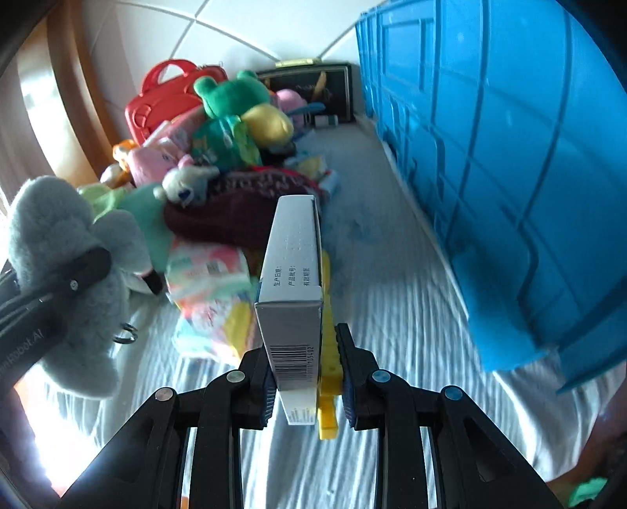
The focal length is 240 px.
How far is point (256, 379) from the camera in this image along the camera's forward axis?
0.08 metres

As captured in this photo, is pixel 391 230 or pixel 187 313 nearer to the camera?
pixel 187 313

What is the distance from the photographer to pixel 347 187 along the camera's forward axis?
0.36 m

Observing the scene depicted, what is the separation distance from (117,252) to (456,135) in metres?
0.23

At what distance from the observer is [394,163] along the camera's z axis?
0.38 m

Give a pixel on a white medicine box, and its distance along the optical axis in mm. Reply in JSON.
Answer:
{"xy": [292, 274], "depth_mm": 68}

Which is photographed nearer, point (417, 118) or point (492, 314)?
point (492, 314)

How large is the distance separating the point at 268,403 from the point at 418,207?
31.7cm

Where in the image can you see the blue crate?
(510, 157)

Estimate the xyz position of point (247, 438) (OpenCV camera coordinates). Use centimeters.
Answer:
(-5.5, 15.1, 16.9)

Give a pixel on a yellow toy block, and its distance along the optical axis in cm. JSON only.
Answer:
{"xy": [327, 392], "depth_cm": 8.7}

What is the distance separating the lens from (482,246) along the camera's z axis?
129 mm

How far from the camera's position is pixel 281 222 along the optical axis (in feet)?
0.29

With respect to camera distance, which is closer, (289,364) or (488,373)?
(289,364)

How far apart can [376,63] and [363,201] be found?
214 millimetres

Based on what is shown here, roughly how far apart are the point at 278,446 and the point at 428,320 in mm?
185

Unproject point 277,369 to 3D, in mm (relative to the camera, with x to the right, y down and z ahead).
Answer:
(-12, 38, 82)

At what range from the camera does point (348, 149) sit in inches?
17.60

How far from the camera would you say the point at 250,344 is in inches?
7.97

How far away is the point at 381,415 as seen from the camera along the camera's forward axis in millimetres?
63
